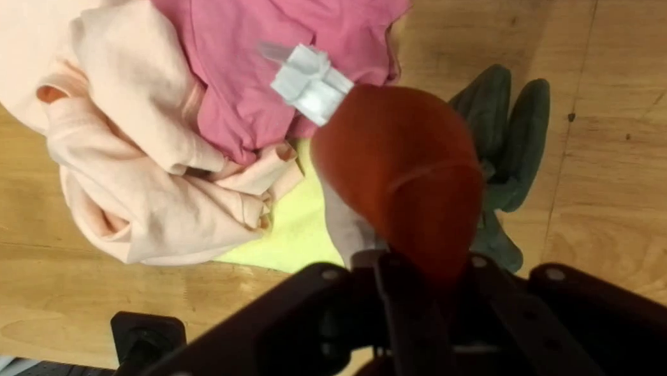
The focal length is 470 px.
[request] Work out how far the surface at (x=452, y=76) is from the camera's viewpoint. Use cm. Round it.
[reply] 34
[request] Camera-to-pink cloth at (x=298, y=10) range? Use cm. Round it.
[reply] 32
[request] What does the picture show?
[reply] A black gripper is near a red-orange object with a white tag, above pink, cream and yellow fabrics and a dark green glove-like item on a wooden surface.
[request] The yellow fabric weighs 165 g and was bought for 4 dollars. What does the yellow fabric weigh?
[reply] 165 g
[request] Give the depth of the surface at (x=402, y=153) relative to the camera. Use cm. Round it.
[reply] 13
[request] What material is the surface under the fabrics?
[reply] Wood
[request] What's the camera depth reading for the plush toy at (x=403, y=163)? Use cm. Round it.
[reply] 13
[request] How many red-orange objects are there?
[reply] Just one
